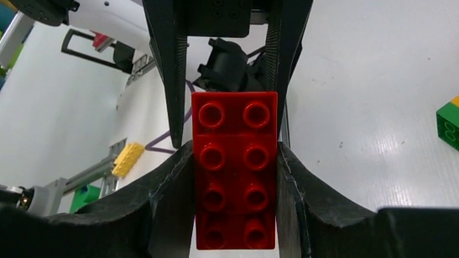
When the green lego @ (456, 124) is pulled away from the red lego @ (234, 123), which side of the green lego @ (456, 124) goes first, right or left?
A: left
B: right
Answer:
B
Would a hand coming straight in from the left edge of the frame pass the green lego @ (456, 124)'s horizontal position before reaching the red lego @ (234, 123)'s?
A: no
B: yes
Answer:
A
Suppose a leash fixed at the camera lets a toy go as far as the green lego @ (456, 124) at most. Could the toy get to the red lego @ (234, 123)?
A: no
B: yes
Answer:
B
